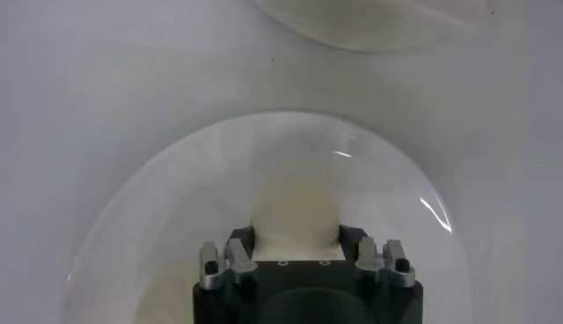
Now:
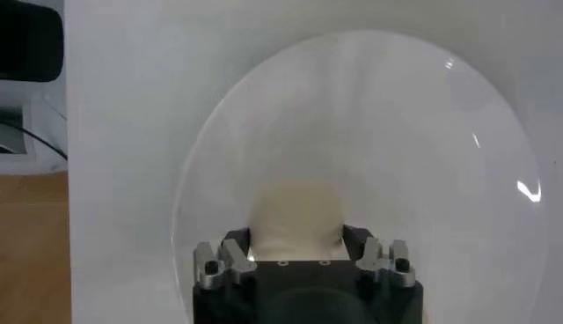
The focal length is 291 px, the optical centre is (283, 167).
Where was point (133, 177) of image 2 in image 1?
[32, 249]
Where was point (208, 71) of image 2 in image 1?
[124, 139]
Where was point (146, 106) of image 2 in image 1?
[53, 174]
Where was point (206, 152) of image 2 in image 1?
[107, 231]
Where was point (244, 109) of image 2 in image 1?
[152, 186]
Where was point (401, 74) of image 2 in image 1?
[327, 151]
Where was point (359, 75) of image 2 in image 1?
[281, 151]
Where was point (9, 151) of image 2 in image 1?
out of view
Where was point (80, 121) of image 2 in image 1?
out of view
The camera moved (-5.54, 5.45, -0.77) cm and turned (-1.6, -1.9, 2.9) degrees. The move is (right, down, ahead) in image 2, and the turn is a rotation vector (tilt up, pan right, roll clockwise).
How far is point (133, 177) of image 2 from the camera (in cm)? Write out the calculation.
Same point in image 1: (32, 249)
Lens distortion: small
With the camera's turn undone = (32, 249) rotated by (1.6, 1.9, -2.9) degrees = (54, 250)
Parallax in x = 54 - 133 = -79 px
Pixels from centre = 54 - 283 = -229 px
Depth = (focal length × move right - pixels from centre × move ahead) / parallax = (291 × (-5.54) - (-229) × (-0.77)) / (-79) = (-1612.14 - 176.33) / (-79) = -1788.47 / (-79) = 22.6 cm
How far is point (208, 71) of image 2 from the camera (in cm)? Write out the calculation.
Same point in image 1: (124, 139)
Lens distortion: small
With the camera's turn undone = (124, 139) rotated by (1.6, 1.9, -2.9) degrees = (135, 139)
Parallax in x = 135 - 208 = -73 px
Pixels from centre = 135 - 283 = -148 px
Depth = (focal length × move right - pixels from centre × move ahead) / parallax = (291 × (-5.54) - (-148) × (-0.77)) / (-73) = (-1612.14 - 113.96) / (-73) = -1726.1 / (-73) = 23.6 cm
